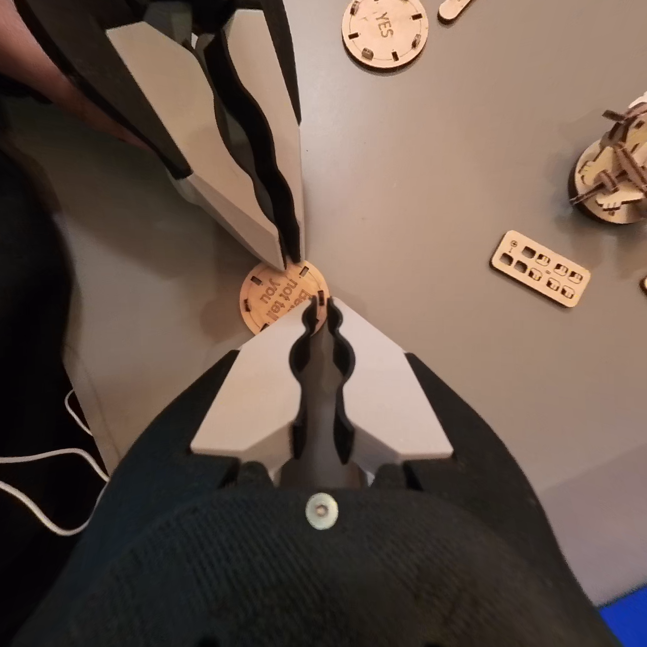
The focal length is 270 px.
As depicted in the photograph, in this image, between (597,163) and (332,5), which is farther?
(332,5)

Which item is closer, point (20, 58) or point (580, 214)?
point (20, 58)

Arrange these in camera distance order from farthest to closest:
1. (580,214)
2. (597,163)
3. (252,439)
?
1. (580,214)
2. (597,163)
3. (252,439)

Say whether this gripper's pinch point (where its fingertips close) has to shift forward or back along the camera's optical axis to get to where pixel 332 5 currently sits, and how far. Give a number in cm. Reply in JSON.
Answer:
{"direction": "forward", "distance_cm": 1.9}

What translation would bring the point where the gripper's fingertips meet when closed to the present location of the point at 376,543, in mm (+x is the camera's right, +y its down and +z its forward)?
(9, 51, -107)

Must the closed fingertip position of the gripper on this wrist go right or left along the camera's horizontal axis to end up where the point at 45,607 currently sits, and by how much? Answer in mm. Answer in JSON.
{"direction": "left", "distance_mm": 43}

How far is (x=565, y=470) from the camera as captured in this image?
15.5 centimetres

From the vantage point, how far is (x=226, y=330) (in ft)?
0.533

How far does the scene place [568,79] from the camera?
167 mm

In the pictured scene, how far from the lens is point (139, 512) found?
5.3 cm

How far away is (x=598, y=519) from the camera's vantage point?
0.153m

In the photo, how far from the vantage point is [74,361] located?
0.162m

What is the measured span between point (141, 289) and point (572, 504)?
28.0cm

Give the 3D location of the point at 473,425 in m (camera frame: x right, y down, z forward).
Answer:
(0.039, 0.026, 0.070)

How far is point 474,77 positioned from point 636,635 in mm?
313

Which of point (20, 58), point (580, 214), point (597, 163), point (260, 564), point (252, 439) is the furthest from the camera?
point (580, 214)

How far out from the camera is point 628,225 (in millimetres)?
161

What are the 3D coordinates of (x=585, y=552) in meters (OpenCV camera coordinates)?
(0.147, 0.128, 0.152)

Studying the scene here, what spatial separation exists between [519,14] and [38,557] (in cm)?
43.8

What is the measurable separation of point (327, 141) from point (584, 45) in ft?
0.556

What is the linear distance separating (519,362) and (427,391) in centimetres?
11.6

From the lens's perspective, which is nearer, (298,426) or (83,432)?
(298,426)

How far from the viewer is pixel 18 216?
0.490 feet

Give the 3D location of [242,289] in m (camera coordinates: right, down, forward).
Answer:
(-0.049, -0.020, 0.162)

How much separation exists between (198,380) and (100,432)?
0.130 metres

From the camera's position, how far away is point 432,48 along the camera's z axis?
0.555 feet

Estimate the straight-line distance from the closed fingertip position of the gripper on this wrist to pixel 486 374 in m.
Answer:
0.105
